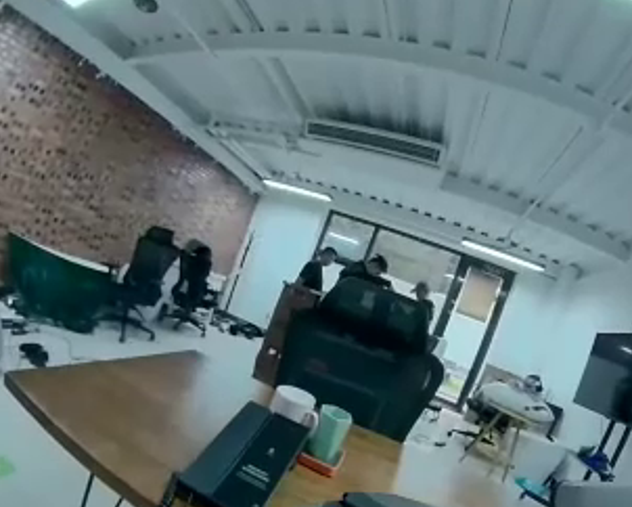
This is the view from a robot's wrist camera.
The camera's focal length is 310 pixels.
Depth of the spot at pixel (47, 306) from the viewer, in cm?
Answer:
The spot at pixel (47, 306) sits about 233.5 cm away.
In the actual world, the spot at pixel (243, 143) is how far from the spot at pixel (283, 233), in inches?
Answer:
Straight line: 50.8 in.
